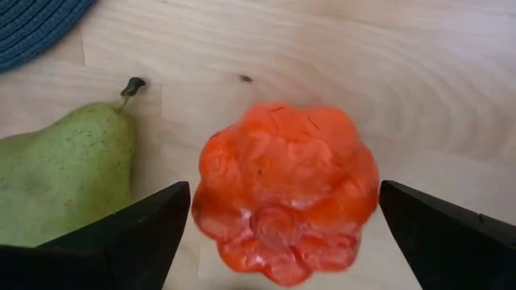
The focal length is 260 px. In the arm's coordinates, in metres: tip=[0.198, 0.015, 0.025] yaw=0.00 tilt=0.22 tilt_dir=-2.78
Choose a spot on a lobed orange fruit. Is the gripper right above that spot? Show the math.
Lobed orange fruit: at (284, 192)
Going straight down, the gripper lands at: (284, 190)
Gap right in the picture ≈ 0.001 m
Gap up in the picture ≈ 0.011 m
Picture right, in the arm's axes = (cos(yaw), sin(yaw)) = (cos(0.00), sin(0.00)) = (1.000, 0.000)
Picture up, in the arm's axes = (-sin(yaw), cos(yaw)) = (0.000, 1.000)
Move = gap right · picture right + gap up · picture up = 0.001 · (1.000, 0.000) + 0.011 · (0.000, 1.000) = (0.001, 0.011) m
New position = tip + move = (0.198, 0.015) + (0.001, 0.011) = (0.199, 0.026) m
Distance to move = √(0.001² + 0.011²) = 0.011 m
Lined up (within 0.02 m)? 0.011 < 0.02, so yes
